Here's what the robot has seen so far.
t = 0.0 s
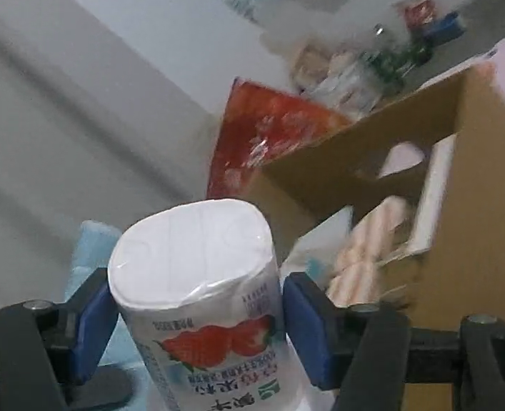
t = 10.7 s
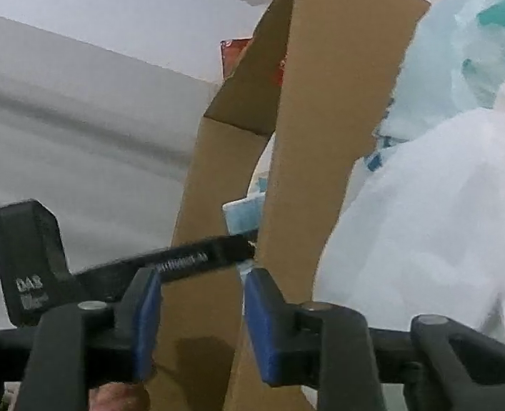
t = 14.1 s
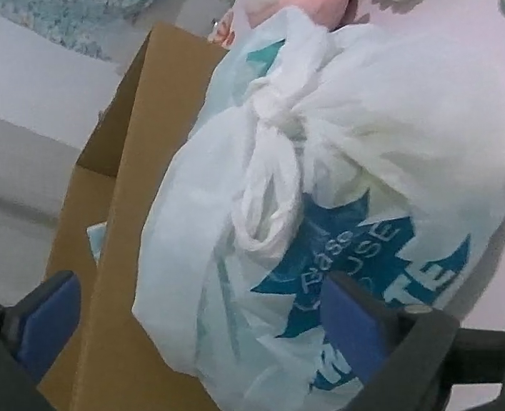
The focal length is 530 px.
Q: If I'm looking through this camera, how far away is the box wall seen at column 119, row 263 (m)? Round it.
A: The z-distance from the camera to the box wall seen at column 119, row 263 is 0.38m.
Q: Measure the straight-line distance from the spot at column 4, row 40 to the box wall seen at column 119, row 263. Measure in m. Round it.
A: The actual distance between the spot at column 4, row 40 and the box wall seen at column 119, row 263 is close to 1.91m.
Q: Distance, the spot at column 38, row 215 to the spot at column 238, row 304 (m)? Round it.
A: Measured point to point, the spot at column 38, row 215 and the spot at column 238, row 304 are 1.78m apart.
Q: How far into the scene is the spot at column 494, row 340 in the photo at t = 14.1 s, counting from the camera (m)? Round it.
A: The estimated depth of the spot at column 494, row 340 in the photo at t = 14.1 s from the camera is 0.09m.
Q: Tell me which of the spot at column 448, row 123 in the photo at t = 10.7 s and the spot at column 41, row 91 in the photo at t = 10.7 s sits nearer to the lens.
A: Of the two, the spot at column 448, row 123 in the photo at t = 10.7 s and the spot at column 41, row 91 in the photo at t = 10.7 s, the one nearest the camera is the spot at column 448, row 123 in the photo at t = 10.7 s.
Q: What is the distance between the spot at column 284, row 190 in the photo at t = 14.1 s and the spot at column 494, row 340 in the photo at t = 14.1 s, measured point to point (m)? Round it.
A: A straight line from the spot at column 284, row 190 in the photo at t = 14.1 s to the spot at column 494, row 340 in the photo at t = 14.1 s would be 0.17m long.
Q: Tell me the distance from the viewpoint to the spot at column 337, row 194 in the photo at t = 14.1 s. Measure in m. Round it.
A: The spot at column 337, row 194 in the photo at t = 14.1 s is at a depth of 0.24m.
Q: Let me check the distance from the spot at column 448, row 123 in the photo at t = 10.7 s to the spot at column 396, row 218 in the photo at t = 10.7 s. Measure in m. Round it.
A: A straight line from the spot at column 448, row 123 in the photo at t = 10.7 s to the spot at column 396, row 218 in the photo at t = 10.7 s would be 0.04m long.
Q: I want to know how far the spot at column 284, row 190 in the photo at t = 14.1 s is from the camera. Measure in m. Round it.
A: From where the picture was taken, the spot at column 284, row 190 in the photo at t = 14.1 s is about 0.25m away.
